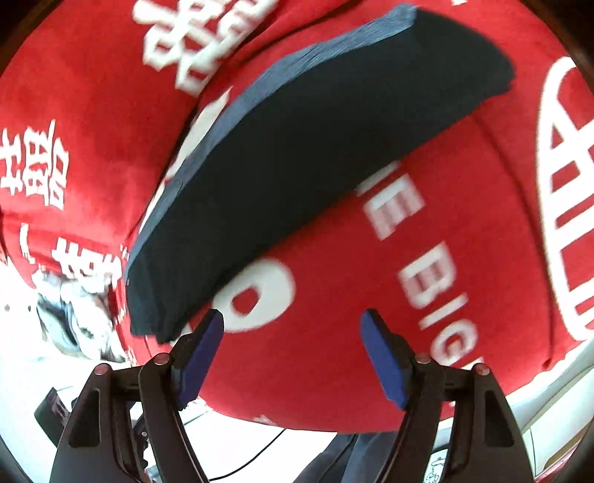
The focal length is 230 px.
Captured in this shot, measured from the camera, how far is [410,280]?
12.3 cm

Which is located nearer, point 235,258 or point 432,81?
point 432,81

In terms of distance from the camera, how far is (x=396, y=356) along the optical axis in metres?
0.073

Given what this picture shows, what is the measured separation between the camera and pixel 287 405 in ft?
0.610

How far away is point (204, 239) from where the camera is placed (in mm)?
219

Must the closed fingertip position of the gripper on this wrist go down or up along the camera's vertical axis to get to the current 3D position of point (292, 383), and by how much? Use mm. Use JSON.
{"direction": "down", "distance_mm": 78}

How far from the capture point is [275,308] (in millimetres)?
180

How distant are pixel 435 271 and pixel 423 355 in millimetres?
61

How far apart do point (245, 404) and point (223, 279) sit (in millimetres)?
153

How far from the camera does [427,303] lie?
0.386ft

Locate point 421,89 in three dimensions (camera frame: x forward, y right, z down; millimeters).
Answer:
(103, 84, -106)

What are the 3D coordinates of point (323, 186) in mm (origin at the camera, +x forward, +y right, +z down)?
(148, 22, -44)

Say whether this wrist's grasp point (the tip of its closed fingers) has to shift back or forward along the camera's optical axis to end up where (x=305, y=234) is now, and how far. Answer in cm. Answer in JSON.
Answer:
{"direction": "forward", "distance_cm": 3.1}

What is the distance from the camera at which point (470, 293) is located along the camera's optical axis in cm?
10.2

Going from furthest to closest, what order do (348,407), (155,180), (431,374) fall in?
(155,180) > (348,407) > (431,374)

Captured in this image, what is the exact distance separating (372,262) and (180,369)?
118mm

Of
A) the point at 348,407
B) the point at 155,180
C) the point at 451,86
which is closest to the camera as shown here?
the point at 451,86

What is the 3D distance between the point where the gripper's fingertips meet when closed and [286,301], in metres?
0.044

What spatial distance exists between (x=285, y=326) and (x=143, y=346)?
563 millimetres

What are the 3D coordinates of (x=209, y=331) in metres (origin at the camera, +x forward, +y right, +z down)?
(0.096, -0.037, 0.036)

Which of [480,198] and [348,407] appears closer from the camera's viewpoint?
[480,198]

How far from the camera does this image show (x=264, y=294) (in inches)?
7.28

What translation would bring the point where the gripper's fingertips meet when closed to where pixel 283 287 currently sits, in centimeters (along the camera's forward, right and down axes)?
(4.5, -0.7, -1.0)

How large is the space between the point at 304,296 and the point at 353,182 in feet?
0.283

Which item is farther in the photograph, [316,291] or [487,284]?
[316,291]

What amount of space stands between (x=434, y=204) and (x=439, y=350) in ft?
0.295

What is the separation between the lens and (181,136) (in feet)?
0.892
